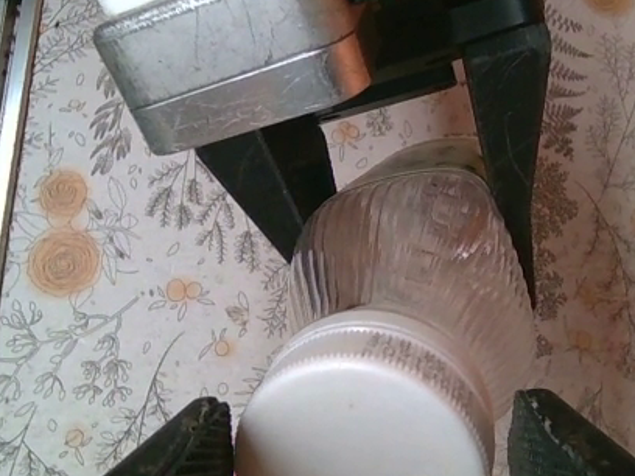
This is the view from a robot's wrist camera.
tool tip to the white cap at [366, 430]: 0.8 cm.
